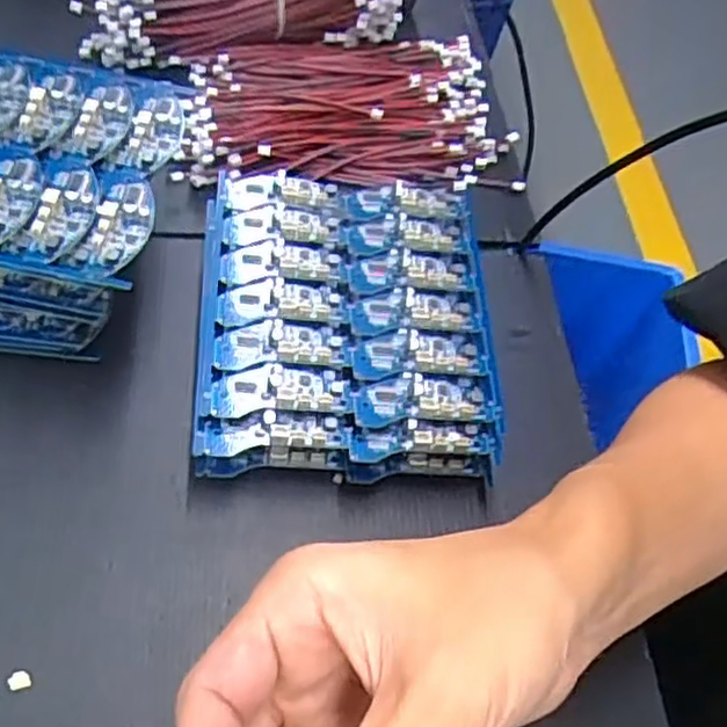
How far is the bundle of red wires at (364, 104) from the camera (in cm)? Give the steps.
Endpoints: (181, 135), (513, 137)
Physical span ≈ 21.2 cm
Span in pixels = √((513 − 181)² + (137 − 135)²) = 332 px
Focal length ≈ 770 px
Depth = focal length × physical span ÷ span in pixels = 770 × 21.2 ÷ 332 = 49.2 cm
